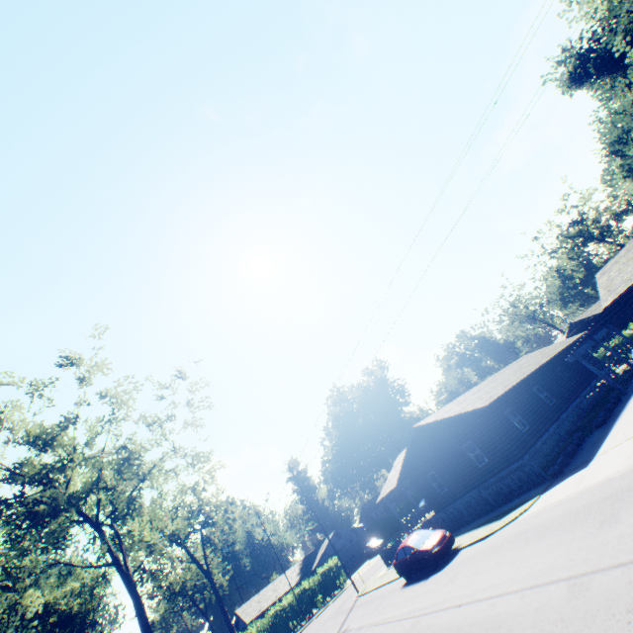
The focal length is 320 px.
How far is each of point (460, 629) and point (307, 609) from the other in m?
36.6

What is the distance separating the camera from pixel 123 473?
61.9 ft

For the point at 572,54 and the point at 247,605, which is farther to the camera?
the point at 247,605

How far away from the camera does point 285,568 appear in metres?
74.4

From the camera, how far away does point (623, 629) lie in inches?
215

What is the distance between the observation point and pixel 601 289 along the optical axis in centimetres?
2172

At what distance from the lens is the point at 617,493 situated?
9797 mm

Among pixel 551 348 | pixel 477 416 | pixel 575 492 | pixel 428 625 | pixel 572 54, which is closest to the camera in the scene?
pixel 428 625

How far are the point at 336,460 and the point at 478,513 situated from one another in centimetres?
5853

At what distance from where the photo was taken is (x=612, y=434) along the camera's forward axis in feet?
50.1

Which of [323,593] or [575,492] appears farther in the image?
[323,593]

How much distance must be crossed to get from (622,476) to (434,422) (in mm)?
13220

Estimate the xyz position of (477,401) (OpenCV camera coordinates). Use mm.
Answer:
(11537, 6070, 22719)

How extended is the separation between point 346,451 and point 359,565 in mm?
23363

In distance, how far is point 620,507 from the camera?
8922 millimetres

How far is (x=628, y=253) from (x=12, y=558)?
47.2 metres

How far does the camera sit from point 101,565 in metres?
20.2

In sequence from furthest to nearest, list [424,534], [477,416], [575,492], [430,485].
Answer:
[430,485], [477,416], [424,534], [575,492]

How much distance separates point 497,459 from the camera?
812 inches

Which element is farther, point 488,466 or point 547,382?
point 547,382

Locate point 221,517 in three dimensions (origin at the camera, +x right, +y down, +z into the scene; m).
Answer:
(-14.11, 29.75, 46.78)

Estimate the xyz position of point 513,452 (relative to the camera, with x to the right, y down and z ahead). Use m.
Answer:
(12.29, 8.47, 19.72)

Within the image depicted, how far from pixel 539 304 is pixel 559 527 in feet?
213
